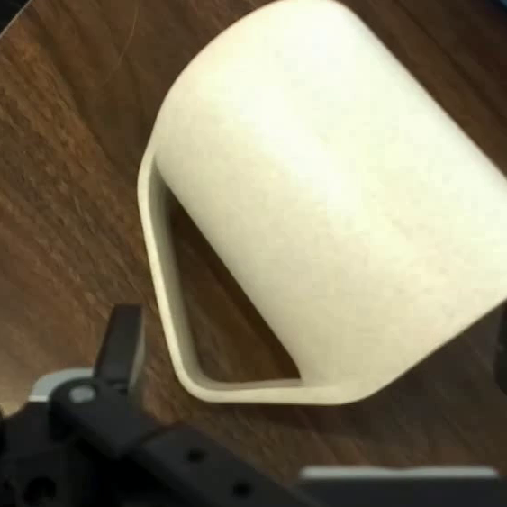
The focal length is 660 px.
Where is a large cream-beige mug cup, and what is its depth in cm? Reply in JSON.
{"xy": [341, 194], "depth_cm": 15.5}
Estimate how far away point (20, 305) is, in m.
0.22
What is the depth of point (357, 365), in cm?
15.3
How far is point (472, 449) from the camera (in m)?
0.21
